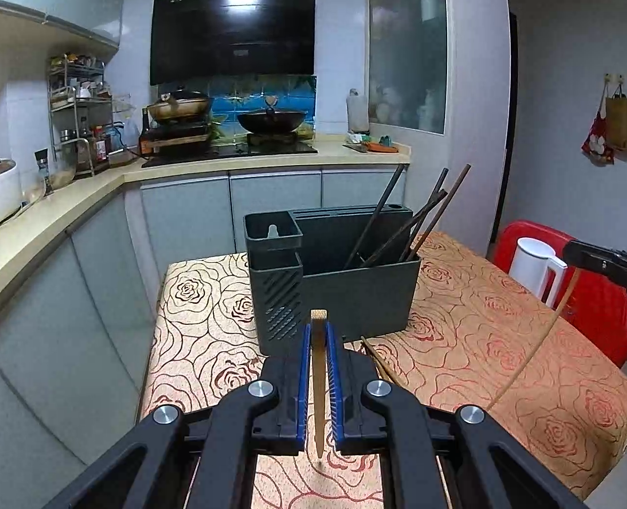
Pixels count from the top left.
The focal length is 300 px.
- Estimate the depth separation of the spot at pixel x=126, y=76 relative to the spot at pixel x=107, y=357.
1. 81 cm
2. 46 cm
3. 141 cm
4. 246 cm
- 2
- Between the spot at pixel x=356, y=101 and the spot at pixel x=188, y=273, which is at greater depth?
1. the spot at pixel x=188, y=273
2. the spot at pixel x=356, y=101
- 2
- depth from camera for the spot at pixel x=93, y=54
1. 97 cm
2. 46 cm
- 1
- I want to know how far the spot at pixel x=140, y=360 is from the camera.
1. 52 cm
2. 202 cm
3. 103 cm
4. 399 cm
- 3
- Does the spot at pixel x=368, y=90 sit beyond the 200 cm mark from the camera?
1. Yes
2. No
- 2
